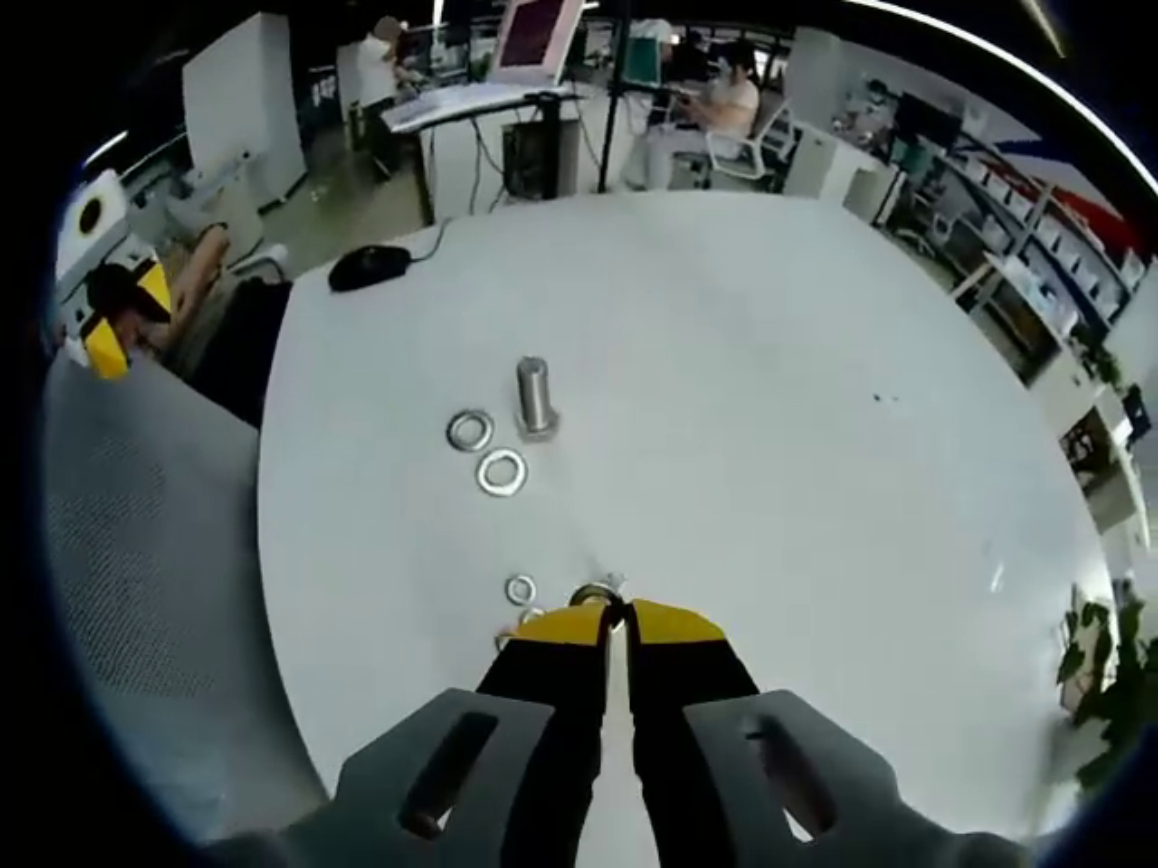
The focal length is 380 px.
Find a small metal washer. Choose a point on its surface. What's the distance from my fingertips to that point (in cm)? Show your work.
Where the fingertips would meet: at (636, 588), depth ≈ 12.8 cm
Small metal washer: at (496, 456), depth ≈ 26.2 cm
Forward = object depth - fingertip depth = 26.2 - 12.8 = 13.4 cm
Right of the fingertips ≈ -8.7 cm
Down from the fingertips ≈ -3.8 cm
Straight-line distance = sqrt(forward^2 + right^2 + down^2) = sqrt(13.4^2 + (-8.7)^2 + (-3.8)^2) = 16.4 cm
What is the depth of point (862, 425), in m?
0.31
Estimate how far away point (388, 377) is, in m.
0.30
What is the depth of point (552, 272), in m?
0.39
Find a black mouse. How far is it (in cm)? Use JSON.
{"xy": [375, 263], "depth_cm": 35.7}
